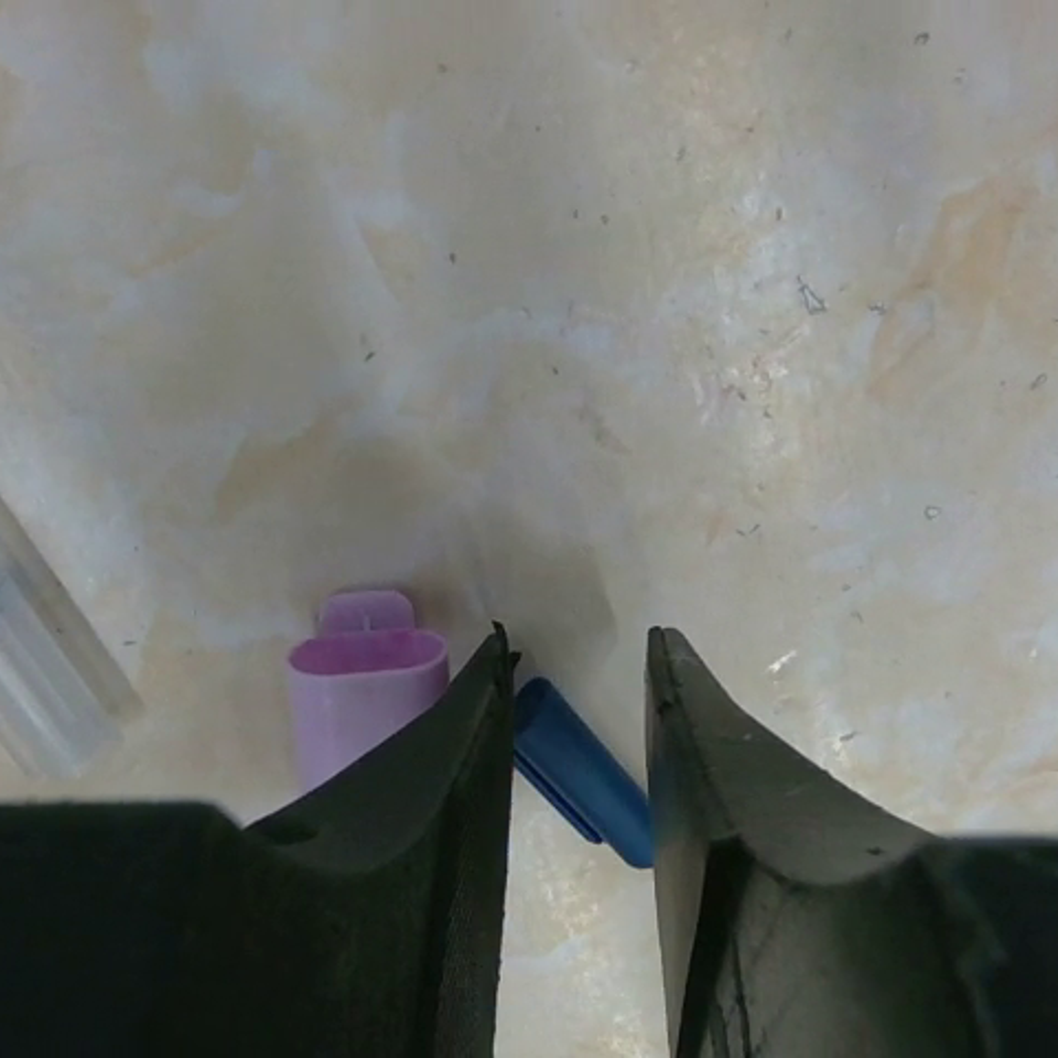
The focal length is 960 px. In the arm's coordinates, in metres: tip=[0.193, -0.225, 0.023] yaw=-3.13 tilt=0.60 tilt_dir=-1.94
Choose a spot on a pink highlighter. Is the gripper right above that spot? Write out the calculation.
Pink highlighter: pixel (366, 682)
Going straight down, the gripper lands at: (569, 623)
Error right in the image ≈ -0.034 m
Error up in the image ≈ 0.002 m
Image right, in the arm's axes = (cos(yaw), sin(yaw)) = (cos(-3.13), sin(-3.13)) = (-1.000, -0.012)
Image up, in the arm's axes = (-sin(yaw), cos(yaw)) = (0.012, -1.000)
Move = error right · image right + error up · image up = -0.034 · (-1.000, -0.012) + 0.002 · (0.012, -1.000) = (0.034, -0.002) m
New position = tip + move = (0.193, -0.225) + (0.034, -0.002) = (0.227, -0.227) m
Distance to move = √(0.034² + (-0.002)²) = 0.034 m
Lined up (within 0.02 m)? 0.034 ≥ 0.02, so no
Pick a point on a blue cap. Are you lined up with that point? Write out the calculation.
Blue cap: pixel (574, 772)
Going straight down, the gripper lands at: (569, 623)
Error right in the image ≈ -0.001 m
Error up in the image ≈ -0.026 m
Image right, in the arm's axes = (cos(yaw), sin(yaw)) = (cos(-3.13), sin(-3.13)) = (-1.000, -0.012)
Image up, in the arm's axes = (-sin(yaw), cos(yaw)) = (0.012, -1.000)
Move = error right · image right + error up · image up = -0.001 · (-1.000, -0.012) + (-0.026) · (0.012, -1.000) = (0.001, 0.026) m
New position = tip + move = (0.193, -0.225) + (0.001, 0.026) = (0.194, -0.199) m
Distance to move = √(0.001² + 0.026²) = 0.026 m
Lined up (within 0.02 m)? 0.026 ≥ 0.02, so no
